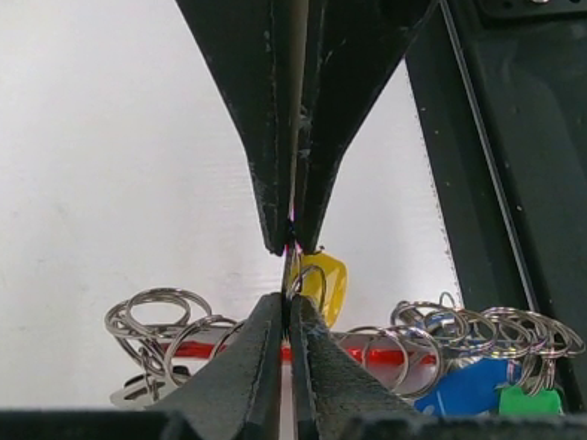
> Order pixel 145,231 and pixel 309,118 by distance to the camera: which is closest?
pixel 309,118
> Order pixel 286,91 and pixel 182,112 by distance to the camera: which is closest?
pixel 286,91
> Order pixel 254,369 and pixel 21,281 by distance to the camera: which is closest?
pixel 254,369
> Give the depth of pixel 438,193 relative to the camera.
29.3 cm
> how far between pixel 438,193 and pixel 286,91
20.1 cm
